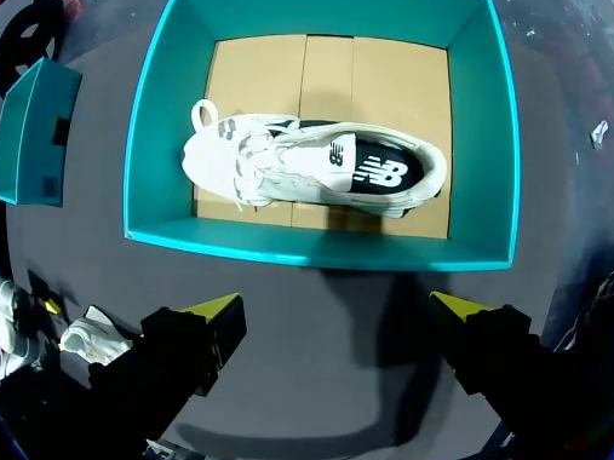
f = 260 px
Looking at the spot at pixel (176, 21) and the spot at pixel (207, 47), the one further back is the spot at pixel (207, 47).
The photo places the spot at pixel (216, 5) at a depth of 0.217 m.
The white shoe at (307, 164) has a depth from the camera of 0.224 m.
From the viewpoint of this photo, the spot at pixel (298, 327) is 0.349 m away.
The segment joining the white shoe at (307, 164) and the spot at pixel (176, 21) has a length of 0.240 m.
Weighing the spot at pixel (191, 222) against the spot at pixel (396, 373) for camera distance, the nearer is the spot at pixel (191, 222).
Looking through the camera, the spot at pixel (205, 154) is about 0.258 m away.
